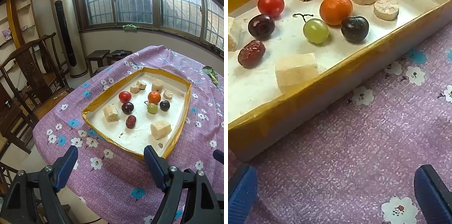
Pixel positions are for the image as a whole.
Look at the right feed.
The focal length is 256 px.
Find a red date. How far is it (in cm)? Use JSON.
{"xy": [251, 54], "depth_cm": 23.3}
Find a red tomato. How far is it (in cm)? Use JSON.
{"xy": [271, 4], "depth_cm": 26.8}
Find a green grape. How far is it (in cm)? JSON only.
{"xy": [315, 31], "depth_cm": 24.3}
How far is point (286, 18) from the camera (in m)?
0.284
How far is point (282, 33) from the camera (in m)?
0.269
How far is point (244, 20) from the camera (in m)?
0.288
